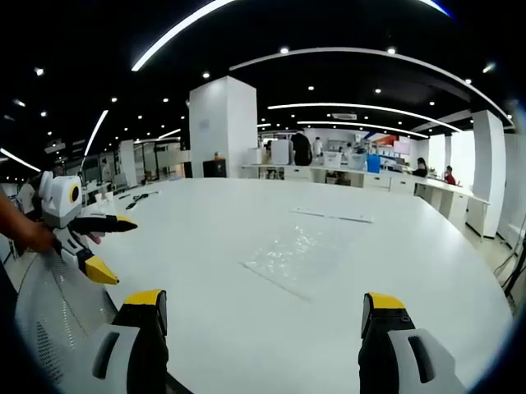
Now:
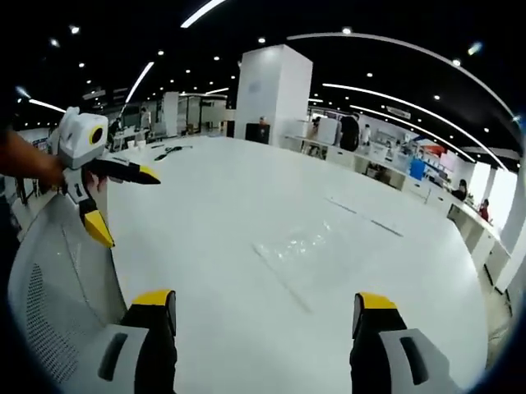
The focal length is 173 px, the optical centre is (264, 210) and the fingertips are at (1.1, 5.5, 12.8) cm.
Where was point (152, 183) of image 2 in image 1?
[131, 228]
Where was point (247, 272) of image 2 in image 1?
[243, 285]
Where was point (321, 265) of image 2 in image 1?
[307, 263]
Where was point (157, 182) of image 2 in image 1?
[135, 226]
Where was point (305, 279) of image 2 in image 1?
[297, 277]
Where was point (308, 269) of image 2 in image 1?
[297, 270]
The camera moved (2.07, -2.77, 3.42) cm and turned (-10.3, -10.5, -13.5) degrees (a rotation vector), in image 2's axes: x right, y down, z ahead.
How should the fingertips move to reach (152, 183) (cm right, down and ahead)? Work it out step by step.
Match in image 1: (131, 228)
Lens distortion: too large to triangulate
Estimated depth ≈ 25.4 cm
Right of the camera ≈ -19.5 cm
Down from the camera ≈ -4.7 cm
From the fingertips = (right, down, depth) - fingertips = (-19.5, -4.7, 25.4) - (1.1, 5.5, 12.8) = (-20.6, -10.2, 12.6) cm
Would the fingertips close on that exact spot? no
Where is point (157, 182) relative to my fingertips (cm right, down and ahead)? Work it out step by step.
Match in image 1: (135, 226)
Lens distortion: too large to triangulate
Estimated depth ≈ 26.1 cm
Right of the camera ≈ -18.9 cm
Down from the camera ≈ -4.9 cm
From the fingertips = (right, down, depth) - fingertips = (-18.9, -4.9, 26.1) - (1.1, 5.5, 12.8) = (-20.0, -10.4, 13.3) cm
Would the fingertips close on that exact spot? no
